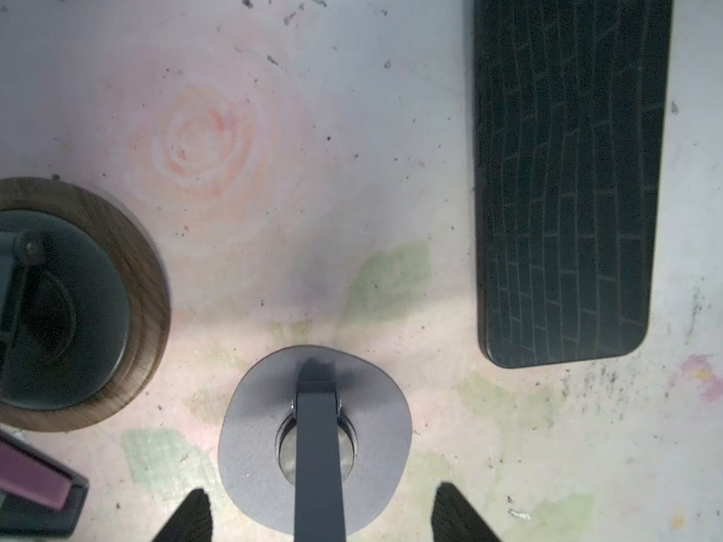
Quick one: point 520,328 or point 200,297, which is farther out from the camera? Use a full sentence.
Between point 200,297 and point 520,328, the object deeper in the scene is point 520,328.

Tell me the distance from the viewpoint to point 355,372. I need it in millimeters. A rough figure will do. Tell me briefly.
The z-distance from the camera to point 355,372 is 152 millimetres.

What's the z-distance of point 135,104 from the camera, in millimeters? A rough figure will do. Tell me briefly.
Point 135,104 appears at a camera distance of 130 millimetres.

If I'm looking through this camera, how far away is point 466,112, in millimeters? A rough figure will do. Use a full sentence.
As far as I can tell, point 466,112 is 155 millimetres from the camera.

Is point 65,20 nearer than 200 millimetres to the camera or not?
yep

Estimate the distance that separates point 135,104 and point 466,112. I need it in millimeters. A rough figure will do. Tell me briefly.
The distance separating point 135,104 and point 466,112 is roughly 129 millimetres.

